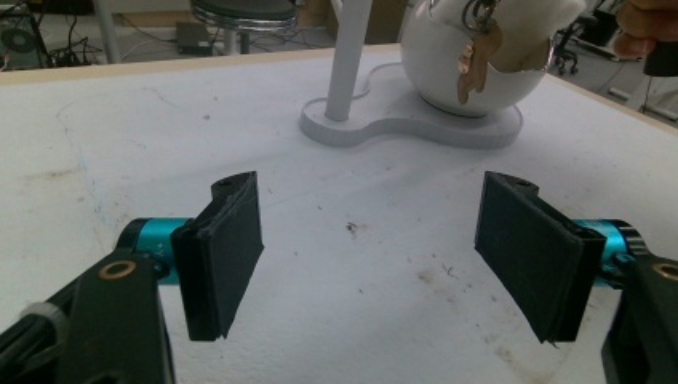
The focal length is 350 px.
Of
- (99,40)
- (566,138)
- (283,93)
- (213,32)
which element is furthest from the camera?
(213,32)

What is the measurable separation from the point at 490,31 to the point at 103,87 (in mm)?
320

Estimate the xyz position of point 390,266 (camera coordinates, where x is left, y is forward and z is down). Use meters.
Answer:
(-0.029, 0.196, 0.042)

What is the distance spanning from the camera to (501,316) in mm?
182

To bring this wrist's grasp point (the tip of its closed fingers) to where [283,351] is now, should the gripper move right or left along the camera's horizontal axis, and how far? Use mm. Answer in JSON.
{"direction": "left", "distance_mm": 33}

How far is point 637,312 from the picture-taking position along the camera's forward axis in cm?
6.3

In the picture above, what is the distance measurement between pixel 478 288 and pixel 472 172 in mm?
122

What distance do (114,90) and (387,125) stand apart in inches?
9.26

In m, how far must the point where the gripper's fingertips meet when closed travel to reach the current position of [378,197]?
0.129

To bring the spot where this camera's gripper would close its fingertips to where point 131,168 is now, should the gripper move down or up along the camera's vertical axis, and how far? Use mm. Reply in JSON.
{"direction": "up", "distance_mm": 22}

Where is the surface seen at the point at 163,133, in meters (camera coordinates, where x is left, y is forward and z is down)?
(0.130, 0.256, -0.043)

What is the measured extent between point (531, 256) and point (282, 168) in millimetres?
188

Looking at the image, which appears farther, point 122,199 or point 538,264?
point 122,199

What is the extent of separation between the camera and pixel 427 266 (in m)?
0.200

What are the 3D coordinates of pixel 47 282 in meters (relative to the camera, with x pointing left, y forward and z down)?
(0.131, 0.154, 0.040)

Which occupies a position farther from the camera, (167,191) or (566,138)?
(566,138)

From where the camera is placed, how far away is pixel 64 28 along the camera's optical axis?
1.892 m

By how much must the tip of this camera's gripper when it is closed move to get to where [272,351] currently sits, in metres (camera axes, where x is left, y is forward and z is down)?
(0.038, 0.035, 0.061)

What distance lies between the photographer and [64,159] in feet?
0.711

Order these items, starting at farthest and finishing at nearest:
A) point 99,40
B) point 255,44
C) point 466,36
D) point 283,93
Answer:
point 255,44 > point 99,40 > point 283,93 > point 466,36

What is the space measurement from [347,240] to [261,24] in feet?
3.118

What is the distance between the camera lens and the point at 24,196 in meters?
0.189

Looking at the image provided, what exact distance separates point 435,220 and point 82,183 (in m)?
0.220

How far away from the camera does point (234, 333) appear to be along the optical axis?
0.496 ft

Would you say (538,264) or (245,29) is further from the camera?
(245,29)

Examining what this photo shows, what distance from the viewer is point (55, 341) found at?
58mm

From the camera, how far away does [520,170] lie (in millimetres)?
304
